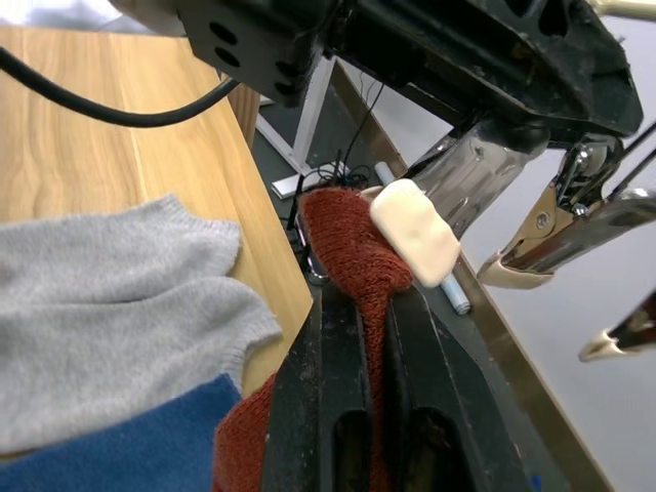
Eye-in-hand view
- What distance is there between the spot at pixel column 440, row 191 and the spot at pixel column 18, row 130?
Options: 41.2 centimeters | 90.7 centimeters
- 41.2 centimeters
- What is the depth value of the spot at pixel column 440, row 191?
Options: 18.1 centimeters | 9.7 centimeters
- 9.7 centimeters
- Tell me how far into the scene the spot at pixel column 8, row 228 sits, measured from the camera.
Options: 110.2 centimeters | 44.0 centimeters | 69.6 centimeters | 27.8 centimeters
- 27.8 centimeters
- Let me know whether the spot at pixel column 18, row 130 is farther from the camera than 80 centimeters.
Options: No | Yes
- No
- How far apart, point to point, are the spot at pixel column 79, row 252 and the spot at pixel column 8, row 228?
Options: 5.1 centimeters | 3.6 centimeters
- 5.1 centimeters
